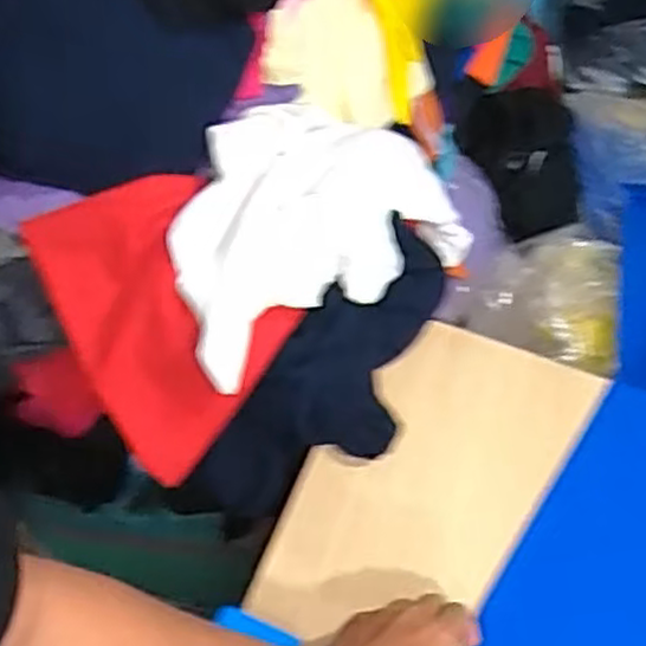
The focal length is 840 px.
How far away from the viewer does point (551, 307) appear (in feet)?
3.416

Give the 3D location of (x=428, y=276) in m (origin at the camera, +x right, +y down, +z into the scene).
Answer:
(0.106, -0.047, 0.844)

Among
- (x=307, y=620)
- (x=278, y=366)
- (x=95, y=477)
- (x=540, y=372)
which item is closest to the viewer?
(x=307, y=620)

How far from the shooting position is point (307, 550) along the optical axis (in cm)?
73.5

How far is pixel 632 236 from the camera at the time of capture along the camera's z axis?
117.2 centimetres

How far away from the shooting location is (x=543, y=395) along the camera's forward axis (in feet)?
2.735

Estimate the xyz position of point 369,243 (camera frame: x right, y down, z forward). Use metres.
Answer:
(0.046, -0.078, 0.819)

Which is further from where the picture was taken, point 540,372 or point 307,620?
point 540,372

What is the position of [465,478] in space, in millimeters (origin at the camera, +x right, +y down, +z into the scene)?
(129, 139, 781)

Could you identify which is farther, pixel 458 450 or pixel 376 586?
pixel 458 450

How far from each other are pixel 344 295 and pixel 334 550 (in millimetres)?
231

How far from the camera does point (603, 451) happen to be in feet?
2.657

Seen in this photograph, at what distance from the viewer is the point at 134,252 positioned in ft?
2.677

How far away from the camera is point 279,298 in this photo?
785mm

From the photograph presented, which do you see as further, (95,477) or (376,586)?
(95,477)

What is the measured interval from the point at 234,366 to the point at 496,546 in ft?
0.901

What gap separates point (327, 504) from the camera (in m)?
0.765

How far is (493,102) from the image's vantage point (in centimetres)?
139.0

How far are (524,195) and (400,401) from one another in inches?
31.35

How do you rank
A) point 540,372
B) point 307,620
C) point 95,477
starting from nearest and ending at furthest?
point 307,620
point 540,372
point 95,477

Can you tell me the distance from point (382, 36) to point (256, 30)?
0.188 meters

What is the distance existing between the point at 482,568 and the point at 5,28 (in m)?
0.767

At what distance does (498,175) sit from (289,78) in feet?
1.997
